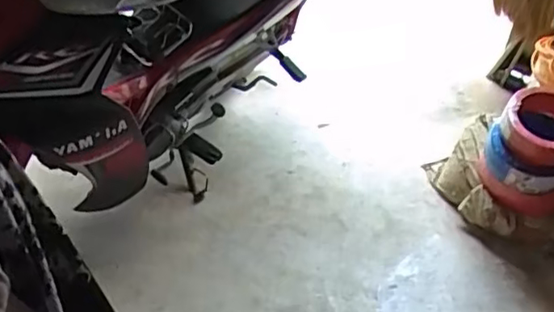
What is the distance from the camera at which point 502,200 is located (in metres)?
1.556

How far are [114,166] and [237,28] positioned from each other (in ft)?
1.512

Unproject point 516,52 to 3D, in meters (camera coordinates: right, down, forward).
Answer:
(0.864, -0.372, 2.193)

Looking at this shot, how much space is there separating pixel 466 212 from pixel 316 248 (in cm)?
41.3

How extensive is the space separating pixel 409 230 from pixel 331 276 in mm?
265

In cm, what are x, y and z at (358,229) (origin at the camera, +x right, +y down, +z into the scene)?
(20.7, 18.6, 154.4)

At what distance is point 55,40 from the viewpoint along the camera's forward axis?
2.834 ft

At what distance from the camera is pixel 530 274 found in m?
1.540

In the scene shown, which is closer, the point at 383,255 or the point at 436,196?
the point at 383,255

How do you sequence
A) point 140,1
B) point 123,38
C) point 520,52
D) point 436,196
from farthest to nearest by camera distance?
point 520,52
point 436,196
point 123,38
point 140,1

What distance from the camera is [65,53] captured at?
872 millimetres

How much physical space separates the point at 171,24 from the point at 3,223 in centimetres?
134.4

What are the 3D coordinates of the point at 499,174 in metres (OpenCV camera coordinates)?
(0.578, 0.049, 1.575)

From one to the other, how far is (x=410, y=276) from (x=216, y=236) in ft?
1.623

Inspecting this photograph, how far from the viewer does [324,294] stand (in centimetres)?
140.9

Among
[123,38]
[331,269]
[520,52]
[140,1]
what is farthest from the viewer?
[520,52]

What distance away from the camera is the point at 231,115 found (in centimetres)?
215.7

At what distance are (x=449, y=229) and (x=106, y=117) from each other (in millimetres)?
982

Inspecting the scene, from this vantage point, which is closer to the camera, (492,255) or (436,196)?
(492,255)

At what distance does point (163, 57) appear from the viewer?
1440mm

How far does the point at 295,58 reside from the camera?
2166 mm

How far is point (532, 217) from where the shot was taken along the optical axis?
1531mm

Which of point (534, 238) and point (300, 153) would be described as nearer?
point (534, 238)
